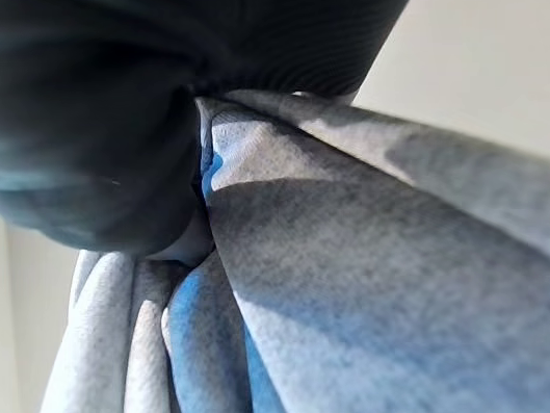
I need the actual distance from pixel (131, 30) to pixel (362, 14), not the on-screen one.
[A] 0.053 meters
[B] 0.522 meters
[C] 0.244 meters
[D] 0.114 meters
A
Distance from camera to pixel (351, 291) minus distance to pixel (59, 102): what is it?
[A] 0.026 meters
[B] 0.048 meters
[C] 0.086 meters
A
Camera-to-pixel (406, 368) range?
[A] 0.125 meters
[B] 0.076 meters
B
